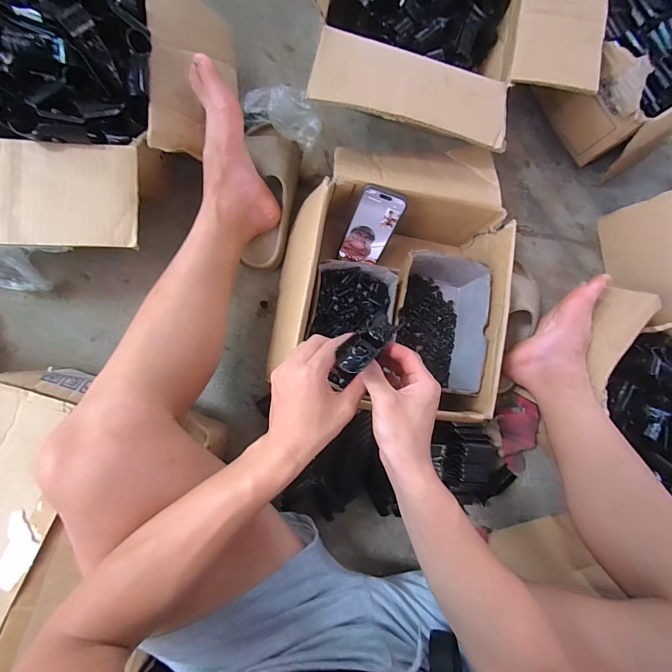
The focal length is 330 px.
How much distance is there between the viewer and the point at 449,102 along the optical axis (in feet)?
1.63

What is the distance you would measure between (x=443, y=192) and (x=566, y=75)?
29.3 cm

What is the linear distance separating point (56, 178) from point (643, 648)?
0.86 meters

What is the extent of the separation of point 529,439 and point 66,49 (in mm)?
896

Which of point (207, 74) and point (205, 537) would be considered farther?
point (207, 74)

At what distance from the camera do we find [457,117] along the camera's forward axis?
49.4cm

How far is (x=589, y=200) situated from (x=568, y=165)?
0.284 ft

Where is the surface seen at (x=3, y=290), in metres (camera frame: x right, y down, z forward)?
(-0.512, -0.070, 0.512)

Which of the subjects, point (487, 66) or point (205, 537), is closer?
point (205, 537)

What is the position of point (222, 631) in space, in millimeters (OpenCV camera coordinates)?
(-122, 318, 358)

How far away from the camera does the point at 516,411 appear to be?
1.971 ft

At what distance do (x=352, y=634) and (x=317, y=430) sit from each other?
0.27m

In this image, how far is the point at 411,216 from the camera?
54.6 centimetres

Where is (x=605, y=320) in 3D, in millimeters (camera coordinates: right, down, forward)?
(466, -26, 576)

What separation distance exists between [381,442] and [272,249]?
1.203ft

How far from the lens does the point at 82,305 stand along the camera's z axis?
0.54 m

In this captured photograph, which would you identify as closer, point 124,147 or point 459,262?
point 124,147

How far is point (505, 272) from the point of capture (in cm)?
51.5

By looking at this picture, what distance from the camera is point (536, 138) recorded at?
2.286 feet

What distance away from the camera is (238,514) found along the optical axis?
305 mm

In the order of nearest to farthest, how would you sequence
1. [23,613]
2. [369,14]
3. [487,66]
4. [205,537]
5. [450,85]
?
[205,537] < [23,613] < [450,85] < [369,14] < [487,66]

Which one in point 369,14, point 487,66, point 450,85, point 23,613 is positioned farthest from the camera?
point 487,66

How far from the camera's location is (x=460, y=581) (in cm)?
31.5
